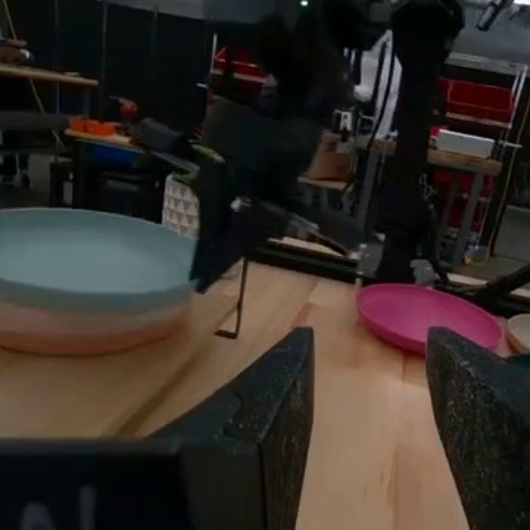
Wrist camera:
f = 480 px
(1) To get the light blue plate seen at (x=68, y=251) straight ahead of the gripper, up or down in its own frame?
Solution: down
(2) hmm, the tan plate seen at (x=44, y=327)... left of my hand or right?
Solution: left
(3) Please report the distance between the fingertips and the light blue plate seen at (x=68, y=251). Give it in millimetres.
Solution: 427
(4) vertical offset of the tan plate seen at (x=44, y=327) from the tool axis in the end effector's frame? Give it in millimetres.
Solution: down by 98
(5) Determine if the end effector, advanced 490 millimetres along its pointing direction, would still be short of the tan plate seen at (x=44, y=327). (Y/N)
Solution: N
